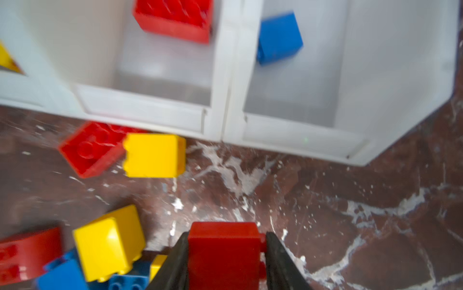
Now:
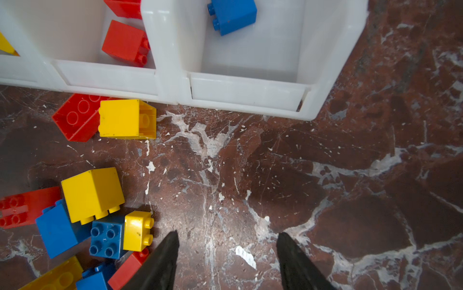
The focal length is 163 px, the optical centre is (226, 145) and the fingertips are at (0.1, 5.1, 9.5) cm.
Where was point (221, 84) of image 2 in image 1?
[278, 128]
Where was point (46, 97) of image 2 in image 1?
[43, 117]
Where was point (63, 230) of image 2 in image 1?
[73, 288]
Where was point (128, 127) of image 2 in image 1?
[163, 167]
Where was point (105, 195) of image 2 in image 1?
[129, 244]
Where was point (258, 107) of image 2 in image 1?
[307, 151]
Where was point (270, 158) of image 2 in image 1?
[307, 196]
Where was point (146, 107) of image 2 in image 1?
[180, 142]
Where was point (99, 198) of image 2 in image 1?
[124, 251]
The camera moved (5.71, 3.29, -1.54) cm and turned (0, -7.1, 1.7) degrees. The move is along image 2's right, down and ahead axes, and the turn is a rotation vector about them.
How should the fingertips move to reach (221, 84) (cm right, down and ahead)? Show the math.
In image 1: (278, 128)
Lens distortion: small
Corrected for the turn = (278, 128) rotated by (0, 7.1, -1.7) degrees = (301, 125)
Shift in x = 301 − 221 = 80 px
Pixels from centre = 301 − 226 = 75 px
Depth = (focal length × move right − pixels from centre × move ahead) ÷ shift = (163 × 5.71 − 75 × (-1.54)) ÷ 80 = (930.73 − (-115.5)) ÷ 80 = 1046.23 ÷ 80 = 13.1 cm
Right of the camera ≈ -0.4 cm
Down from the camera ≈ -4.6 cm
Offset = (right, down, depth) − fingertips = (-0.4, -4.6, 13.1) − (0.1, 5.1, 9.5) = (-0.5, -9.7, 3.6) cm
Would closing now pinch that exact spot? no
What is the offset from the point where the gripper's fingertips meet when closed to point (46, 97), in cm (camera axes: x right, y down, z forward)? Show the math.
In image 1: (43, 117)
Lens distortion: small
Corrected for the turn = (43, 117) rotated by (0, 7.1, -1.7) degrees = (83, 125)
Shift in x = 83 − 46 = 37 px
Pixels from centre = 83 − 226 = -143 px
Depth = (focal length × move right − pixels from centre × move ahead) ÷ shift = (163 × 5.71 − (-143) × (-1.54)) ÷ 37 = (930.73 − 220.22) ÷ 37 = 710.51 ÷ 37 = 19.2 cm
Right of the camera ≈ -21.3 cm
Down from the camera ≈ -5.3 cm
Offset = (right, down, depth) − fingertips = (-21.3, -5.3, 19.2) − (0.1, 5.1, 9.5) = (-21.4, -10.4, 9.7) cm
Would closing now pinch that exact spot? no
